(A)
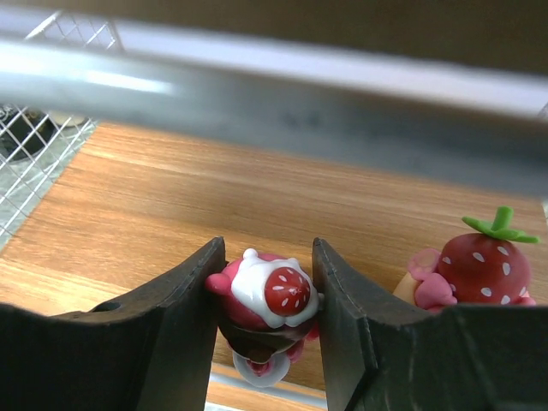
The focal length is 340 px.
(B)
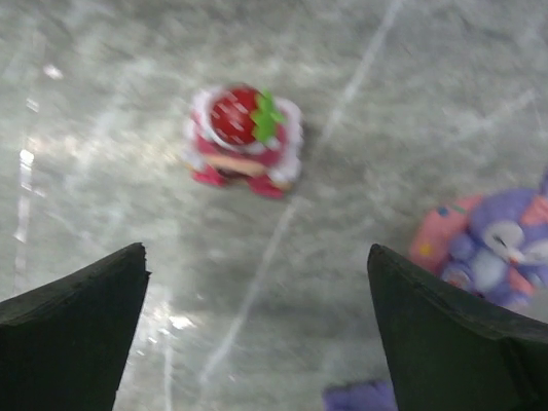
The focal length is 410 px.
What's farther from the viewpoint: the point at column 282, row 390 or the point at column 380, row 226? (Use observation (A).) the point at column 380, row 226
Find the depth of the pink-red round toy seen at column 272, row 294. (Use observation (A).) 4.1 inches
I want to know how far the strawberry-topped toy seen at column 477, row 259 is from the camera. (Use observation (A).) 4.8 inches
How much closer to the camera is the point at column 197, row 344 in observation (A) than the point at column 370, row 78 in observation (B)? 3.9 inches
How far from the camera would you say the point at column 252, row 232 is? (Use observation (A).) 7.3 inches
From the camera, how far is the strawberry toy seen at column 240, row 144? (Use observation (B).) 5.5 inches
